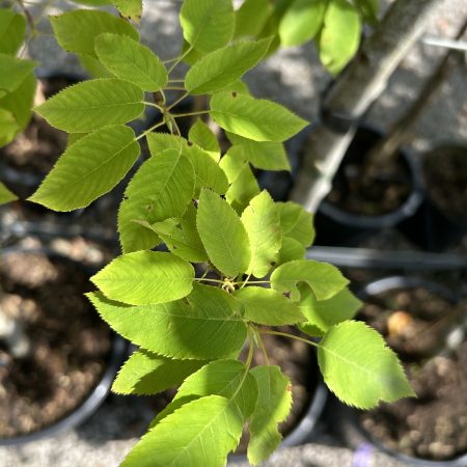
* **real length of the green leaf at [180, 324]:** 0.068 meters.
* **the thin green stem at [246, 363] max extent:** 0.033 meters.
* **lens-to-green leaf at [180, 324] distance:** 0.391 meters.
